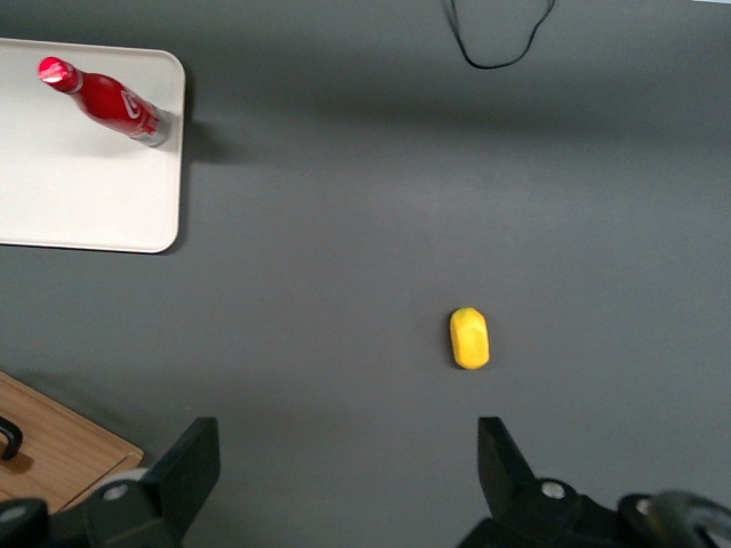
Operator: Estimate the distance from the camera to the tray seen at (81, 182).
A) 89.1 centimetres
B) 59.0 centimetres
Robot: B
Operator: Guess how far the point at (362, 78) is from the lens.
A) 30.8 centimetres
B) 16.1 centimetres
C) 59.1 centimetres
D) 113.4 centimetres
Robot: C
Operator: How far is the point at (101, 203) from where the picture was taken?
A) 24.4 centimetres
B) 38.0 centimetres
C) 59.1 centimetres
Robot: C
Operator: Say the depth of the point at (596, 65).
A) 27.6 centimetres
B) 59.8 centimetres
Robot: B
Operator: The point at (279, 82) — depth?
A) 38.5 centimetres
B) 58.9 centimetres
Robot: B
